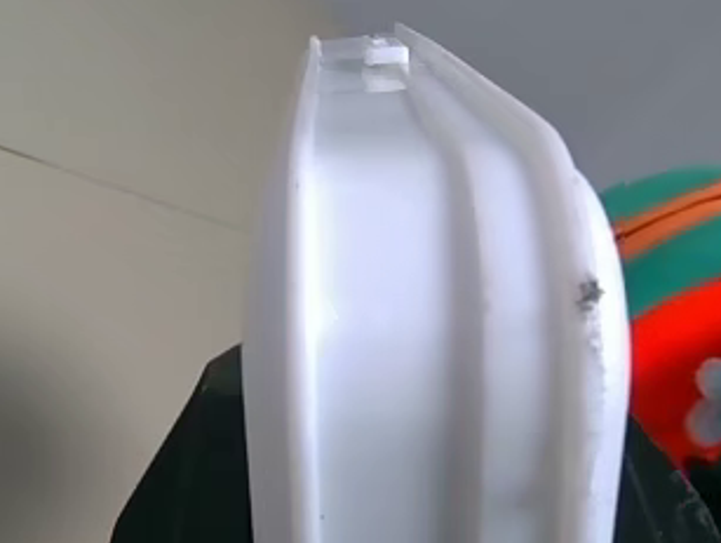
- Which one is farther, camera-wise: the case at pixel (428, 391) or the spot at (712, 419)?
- the spot at (712, 419)
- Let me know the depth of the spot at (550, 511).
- 7.5 cm
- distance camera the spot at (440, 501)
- 7.6 cm
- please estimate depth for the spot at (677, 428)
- 39.4 cm
